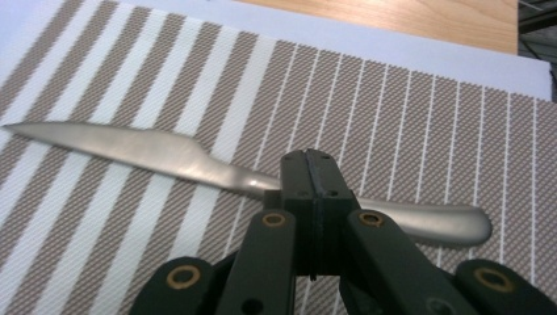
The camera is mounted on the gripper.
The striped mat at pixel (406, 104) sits 0.147 metres from the camera.
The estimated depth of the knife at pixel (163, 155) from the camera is 0.137 metres.
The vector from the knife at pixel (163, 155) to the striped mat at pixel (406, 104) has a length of 0.125 metres.
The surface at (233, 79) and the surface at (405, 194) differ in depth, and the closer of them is the surface at (405, 194).
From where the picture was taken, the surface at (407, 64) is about 0.155 metres away.
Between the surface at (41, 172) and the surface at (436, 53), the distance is 0.215 metres.
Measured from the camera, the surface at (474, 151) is 0.138 metres away.
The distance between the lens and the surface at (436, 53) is 0.158 metres.
